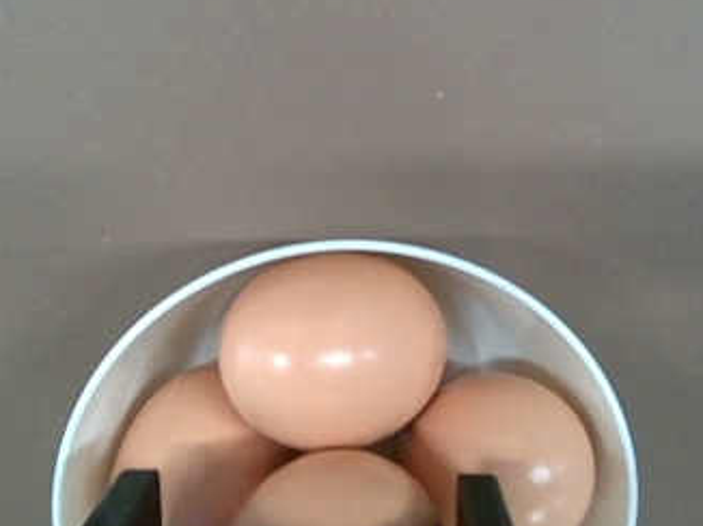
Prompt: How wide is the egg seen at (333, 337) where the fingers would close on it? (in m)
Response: 0.044 m

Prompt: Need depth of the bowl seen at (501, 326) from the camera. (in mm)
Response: 180 mm

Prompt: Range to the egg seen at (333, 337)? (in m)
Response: 0.156 m

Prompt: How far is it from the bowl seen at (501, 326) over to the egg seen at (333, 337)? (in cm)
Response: 4.2 cm

